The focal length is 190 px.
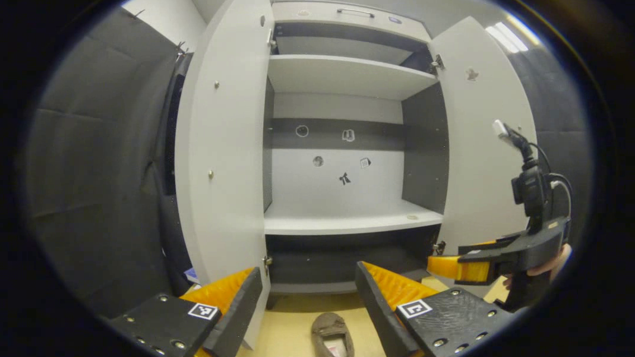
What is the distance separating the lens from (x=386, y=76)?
468 mm

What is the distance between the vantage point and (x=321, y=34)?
1.471 ft

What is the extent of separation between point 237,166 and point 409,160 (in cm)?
59.6

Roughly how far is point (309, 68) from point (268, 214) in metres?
0.472

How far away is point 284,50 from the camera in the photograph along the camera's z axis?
1.751ft

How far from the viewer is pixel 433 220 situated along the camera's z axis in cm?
41.9

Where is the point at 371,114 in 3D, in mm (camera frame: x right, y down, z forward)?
(204, -266, 646)

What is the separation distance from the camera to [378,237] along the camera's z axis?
0.698 m

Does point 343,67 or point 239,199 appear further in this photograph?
point 343,67

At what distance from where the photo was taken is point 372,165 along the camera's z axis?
2.173 ft

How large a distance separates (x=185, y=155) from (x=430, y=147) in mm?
603

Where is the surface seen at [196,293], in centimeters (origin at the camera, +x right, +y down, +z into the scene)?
(-7.6, 8.7, 8.3)

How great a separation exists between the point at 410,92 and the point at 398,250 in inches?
25.71

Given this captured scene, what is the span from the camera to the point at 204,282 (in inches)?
5.49

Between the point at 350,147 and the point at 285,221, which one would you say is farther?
the point at 350,147

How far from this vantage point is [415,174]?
0.598 meters

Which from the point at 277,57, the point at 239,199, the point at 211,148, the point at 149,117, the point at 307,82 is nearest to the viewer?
the point at 211,148

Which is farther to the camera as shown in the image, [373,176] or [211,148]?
[373,176]

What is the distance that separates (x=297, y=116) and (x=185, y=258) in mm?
1095

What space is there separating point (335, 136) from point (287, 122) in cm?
17.8

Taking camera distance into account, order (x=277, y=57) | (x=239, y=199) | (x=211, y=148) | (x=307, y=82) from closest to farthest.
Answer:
(x=211, y=148) → (x=239, y=199) → (x=277, y=57) → (x=307, y=82)

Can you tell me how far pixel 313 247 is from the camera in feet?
2.207

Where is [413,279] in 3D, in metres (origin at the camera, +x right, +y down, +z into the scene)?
(0.296, 0.347, 0.445)
